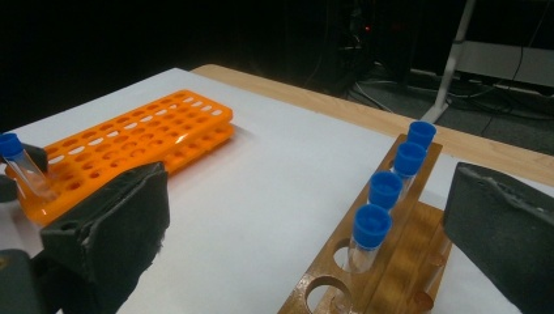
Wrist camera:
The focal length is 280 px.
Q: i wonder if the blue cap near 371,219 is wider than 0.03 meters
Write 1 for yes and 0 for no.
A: 0
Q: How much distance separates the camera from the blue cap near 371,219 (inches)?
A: Looks like 5.3 inches.
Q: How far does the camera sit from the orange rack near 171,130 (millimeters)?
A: 356 millimeters, roughly.
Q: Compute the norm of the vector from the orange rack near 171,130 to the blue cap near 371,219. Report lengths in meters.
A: Estimated: 0.289 meters.
